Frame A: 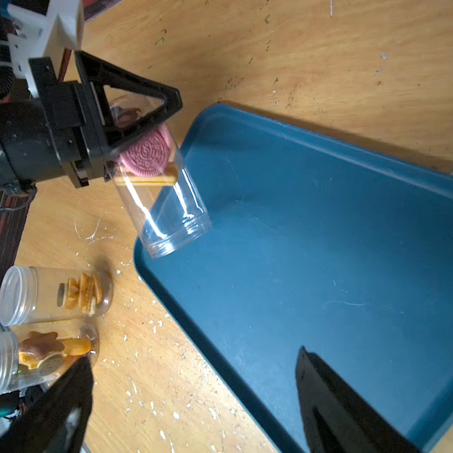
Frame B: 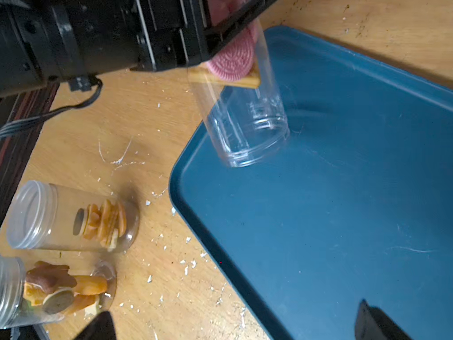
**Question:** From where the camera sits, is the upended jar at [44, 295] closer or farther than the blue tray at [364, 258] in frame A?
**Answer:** farther

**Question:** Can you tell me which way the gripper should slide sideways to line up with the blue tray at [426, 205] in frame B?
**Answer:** right

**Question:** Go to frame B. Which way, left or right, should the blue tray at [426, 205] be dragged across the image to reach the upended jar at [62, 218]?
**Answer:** left

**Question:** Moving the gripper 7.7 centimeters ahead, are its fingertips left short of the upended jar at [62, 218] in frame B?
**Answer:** yes

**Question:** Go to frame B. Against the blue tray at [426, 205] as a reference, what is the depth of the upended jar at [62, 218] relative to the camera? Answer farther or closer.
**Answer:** farther

